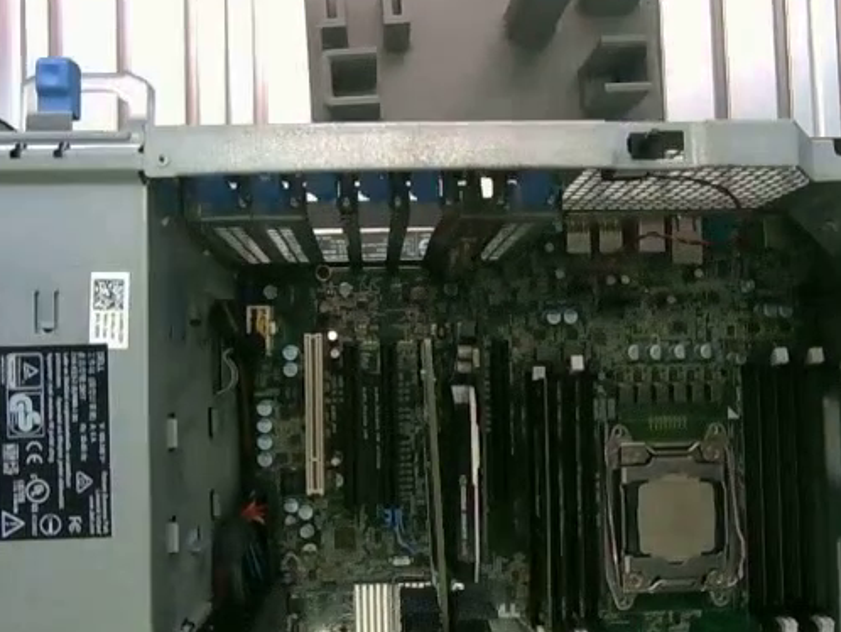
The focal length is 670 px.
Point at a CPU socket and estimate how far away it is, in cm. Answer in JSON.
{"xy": [671, 509], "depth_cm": 36.8}
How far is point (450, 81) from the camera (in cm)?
39.0
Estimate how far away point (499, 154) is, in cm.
22.4
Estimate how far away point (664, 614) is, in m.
0.37
